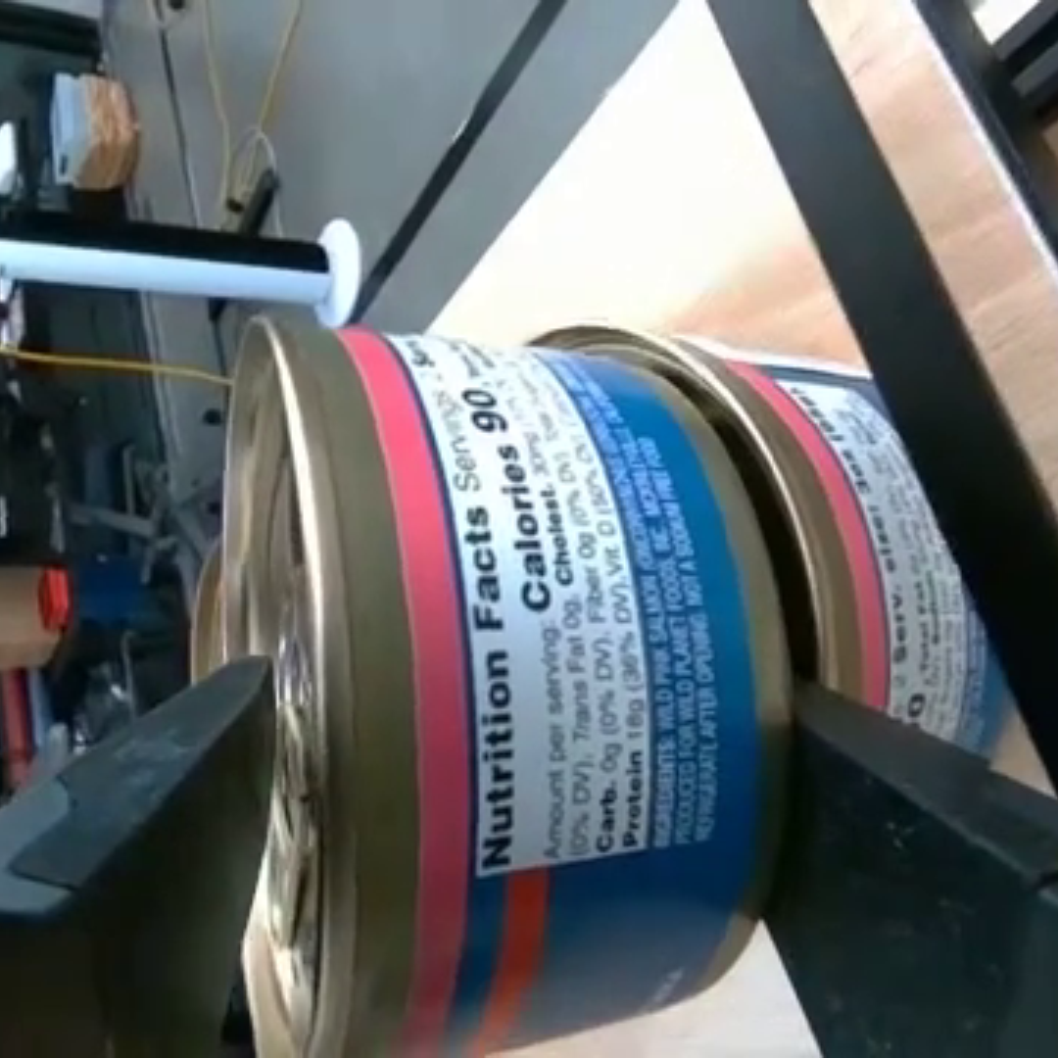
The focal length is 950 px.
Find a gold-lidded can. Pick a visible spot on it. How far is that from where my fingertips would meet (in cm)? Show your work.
Where the fingertips would meet: pixel (507, 690), depth ≈ 10.9 cm
Gold-lidded can: pixel (889, 642), depth ≈ 10.1 cm
Ahead = object depth − fingertip depth = 10.1 − 10.9 = -0.8 cm
Right of the fingertips ≈ 4.0 cm
Down from the fingertips ≈ -0.6 cm
Distance = √(ahead² + right² + down²) = √((-0.8)² + 4.0² + (-0.6)²) = 4.1 cm
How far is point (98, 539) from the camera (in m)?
3.040
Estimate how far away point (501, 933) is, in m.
0.082
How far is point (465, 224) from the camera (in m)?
2.061
